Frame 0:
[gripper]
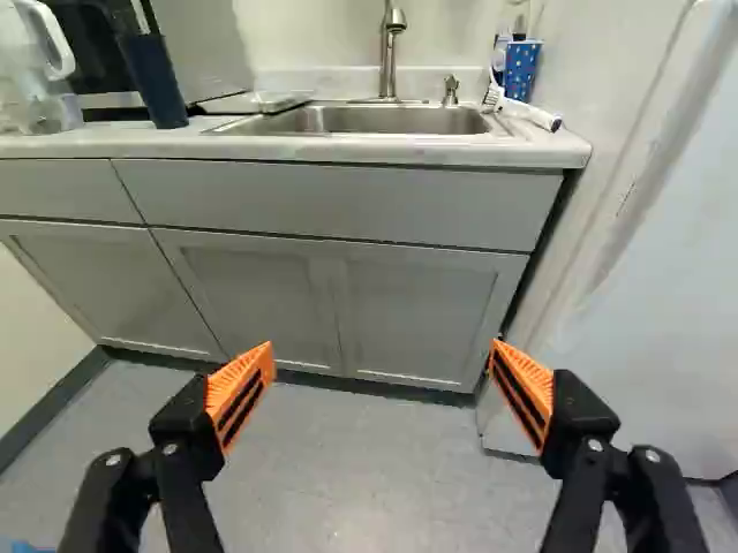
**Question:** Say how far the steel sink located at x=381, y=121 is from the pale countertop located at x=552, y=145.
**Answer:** Around 58.3 cm.

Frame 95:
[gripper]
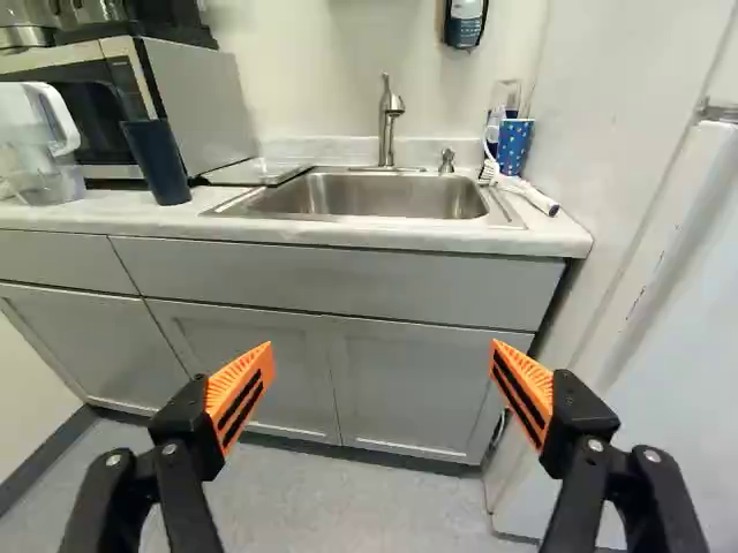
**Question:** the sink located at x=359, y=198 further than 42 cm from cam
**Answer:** Yes.

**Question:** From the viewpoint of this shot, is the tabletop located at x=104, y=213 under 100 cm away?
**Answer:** Yes.

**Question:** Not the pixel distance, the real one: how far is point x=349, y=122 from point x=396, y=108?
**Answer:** Around 37.2 cm.

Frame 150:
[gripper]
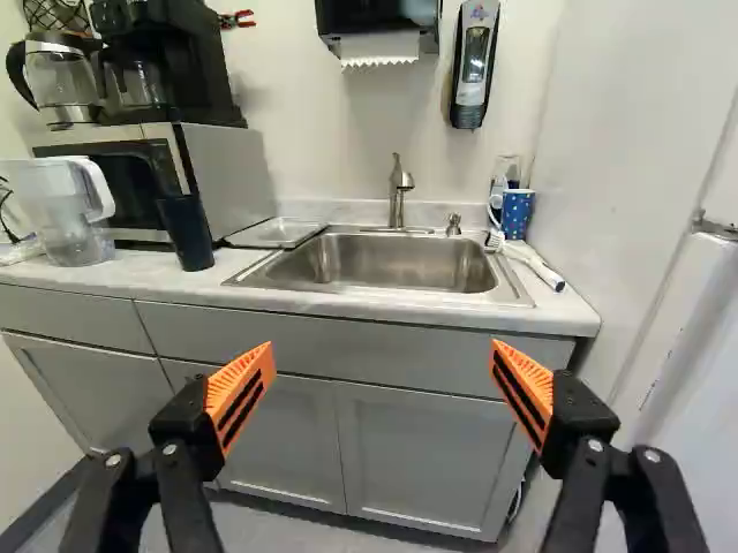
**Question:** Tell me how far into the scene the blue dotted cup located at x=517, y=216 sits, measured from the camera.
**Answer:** Around 80.9 cm.

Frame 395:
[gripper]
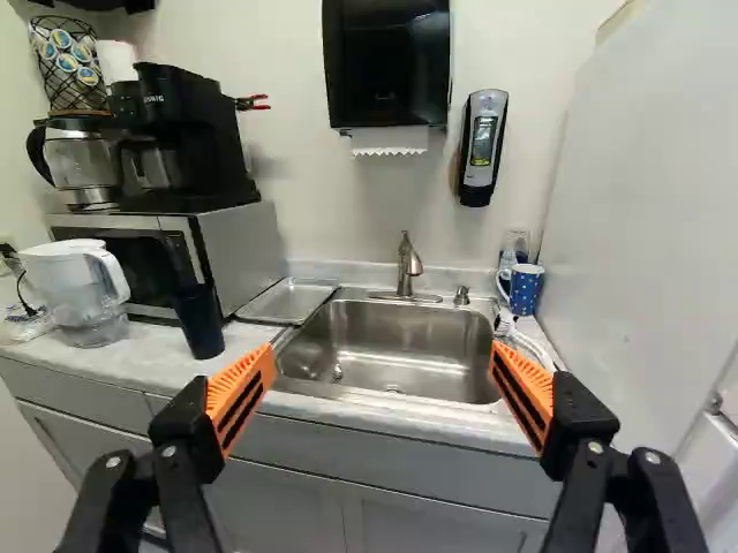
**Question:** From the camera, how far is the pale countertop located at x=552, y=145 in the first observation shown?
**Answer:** Around 44.8 cm.

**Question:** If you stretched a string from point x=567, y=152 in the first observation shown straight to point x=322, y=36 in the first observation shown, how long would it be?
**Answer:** Around 88.5 cm.

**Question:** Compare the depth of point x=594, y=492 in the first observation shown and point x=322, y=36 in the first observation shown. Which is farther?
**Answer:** Point x=322, y=36 in the first observation shown.

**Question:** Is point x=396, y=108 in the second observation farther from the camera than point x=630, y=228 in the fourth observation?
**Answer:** Yes.

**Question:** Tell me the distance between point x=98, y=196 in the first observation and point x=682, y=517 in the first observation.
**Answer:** Around 98.6 cm.

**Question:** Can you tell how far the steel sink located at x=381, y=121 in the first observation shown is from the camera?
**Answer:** Around 86.8 cm.

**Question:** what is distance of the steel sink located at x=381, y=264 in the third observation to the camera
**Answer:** Around 96.7 cm.

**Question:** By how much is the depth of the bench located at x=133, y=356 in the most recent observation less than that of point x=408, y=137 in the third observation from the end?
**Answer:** 26.0 cm.

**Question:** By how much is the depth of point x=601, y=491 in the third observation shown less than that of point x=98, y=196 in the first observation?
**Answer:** 55.0 cm.

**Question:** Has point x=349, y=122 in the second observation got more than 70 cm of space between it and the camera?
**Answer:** Yes.

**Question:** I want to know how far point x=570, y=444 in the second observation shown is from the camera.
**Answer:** Around 11.0 cm.

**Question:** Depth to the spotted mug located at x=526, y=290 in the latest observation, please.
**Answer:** Around 80.2 cm.

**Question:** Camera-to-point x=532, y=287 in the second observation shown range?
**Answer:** Around 49.6 cm.

